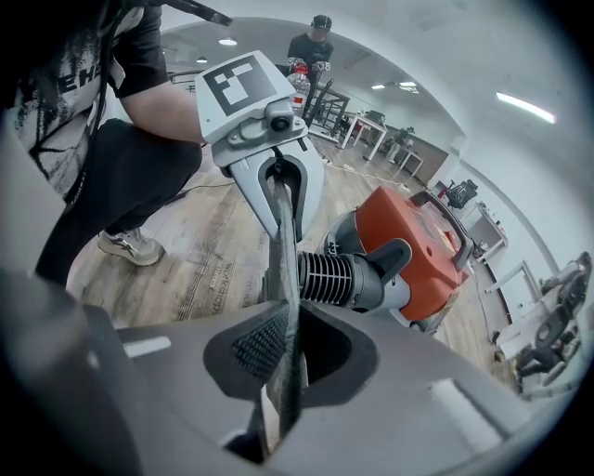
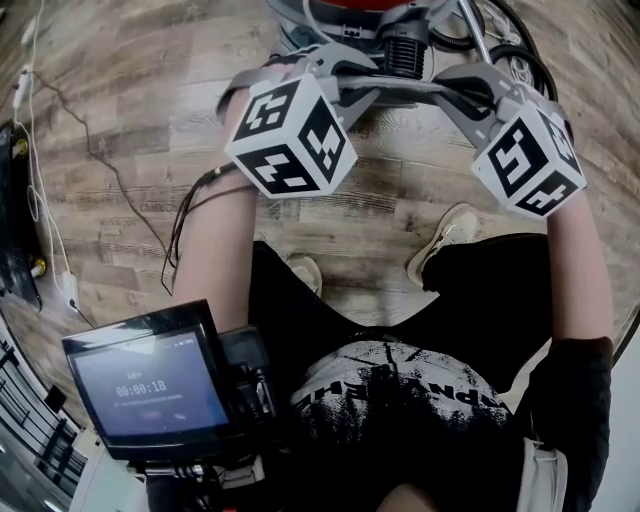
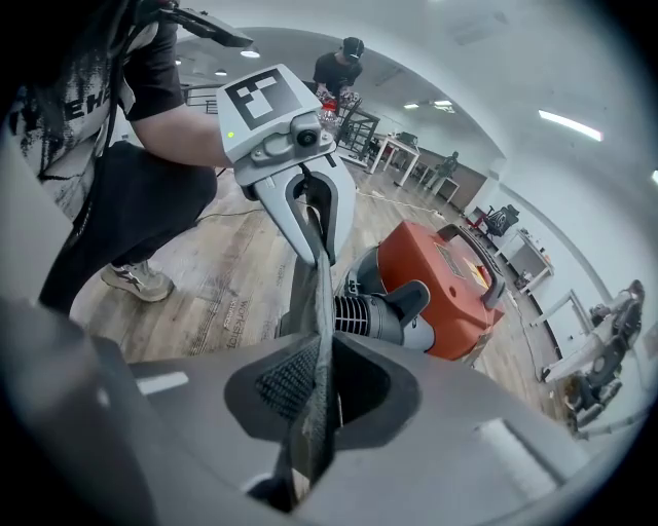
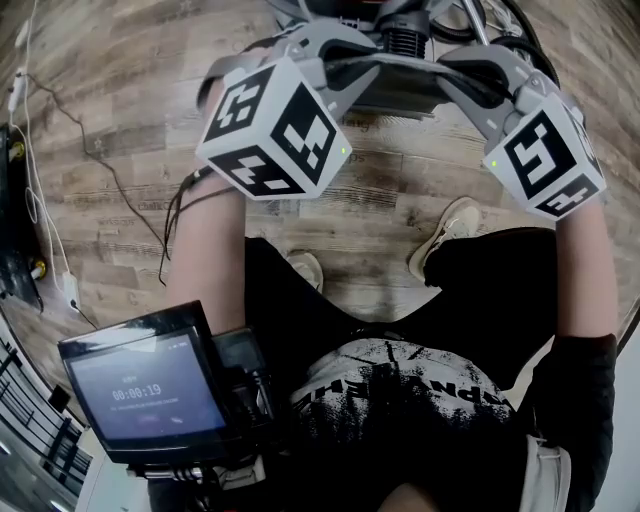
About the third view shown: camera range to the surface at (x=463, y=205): 3.99 meters
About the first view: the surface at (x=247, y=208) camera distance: 0.73 meters
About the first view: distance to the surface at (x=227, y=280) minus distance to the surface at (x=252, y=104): 0.37 meters
